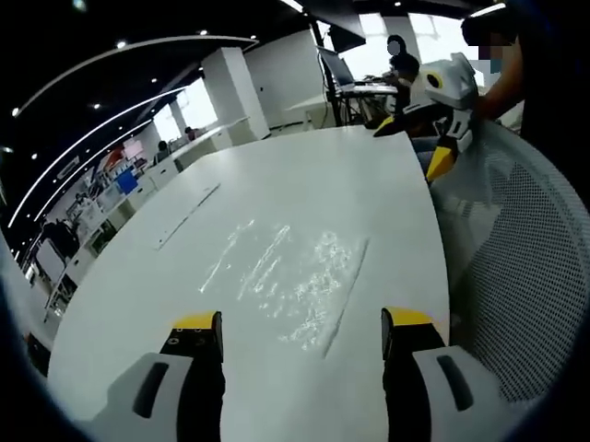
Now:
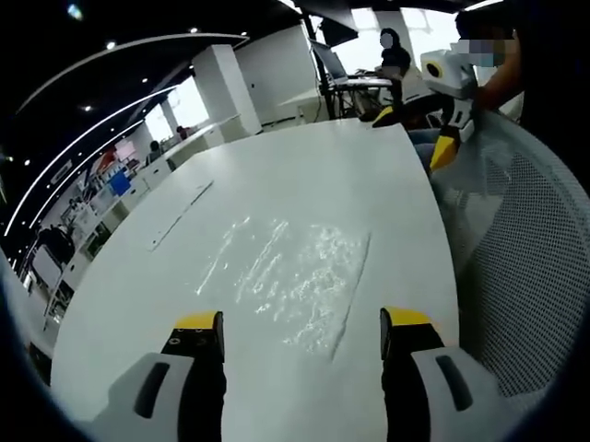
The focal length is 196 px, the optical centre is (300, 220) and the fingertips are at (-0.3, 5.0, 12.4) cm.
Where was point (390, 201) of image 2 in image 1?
[389, 208]
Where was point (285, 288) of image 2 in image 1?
[284, 289]
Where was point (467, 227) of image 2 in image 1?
[469, 236]
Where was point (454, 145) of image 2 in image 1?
[451, 155]
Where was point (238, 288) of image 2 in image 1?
[240, 287]
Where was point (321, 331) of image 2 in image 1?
[315, 330]
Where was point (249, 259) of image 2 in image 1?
[251, 260]
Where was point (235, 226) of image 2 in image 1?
[240, 228]
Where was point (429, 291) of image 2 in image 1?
[422, 295]
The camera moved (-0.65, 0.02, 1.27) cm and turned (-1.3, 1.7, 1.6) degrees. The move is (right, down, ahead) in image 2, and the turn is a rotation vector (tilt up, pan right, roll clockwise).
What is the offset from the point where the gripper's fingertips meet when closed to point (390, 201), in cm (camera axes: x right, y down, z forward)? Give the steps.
Same point in image 1: (389, 208)
Lens distortion: small
Without the rotation = (389, 208) rotated by (1.3, -1.7, -1.6) degrees = (382, 201)
Shift in x = 382 - 390 = -8 px, too small to triangulate
Depth by eye ≈ 28.8 cm
Right of the camera ≈ 14.5 cm
Down from the camera ≈ -3.1 cm
Offset = (right, down, depth) - fingertips = (14.5, -3.1, 28.8) - (-0.3, 5.0, 12.4) = (14.8, -8.1, 16.4) cm
Between the fingers? no
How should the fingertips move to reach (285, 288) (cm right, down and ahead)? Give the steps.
Same point in image 1: (284, 289)
Lens distortion: small
Without the rotation = (284, 289) rotated by (1.3, -1.7, -1.6) degrees = (280, 285)
Shift in x = 280 - 285 = -5 px, too small to triangulate
Depth by eye ≈ 22.5 cm
Right of the camera ≈ -1.8 cm
Down from the camera ≈ 8.2 cm
Offset = (right, down, depth) - fingertips = (-1.8, 8.2, 22.5) - (-0.3, 5.0, 12.4) = (-1.5, 3.2, 10.1) cm
Between the fingers? no
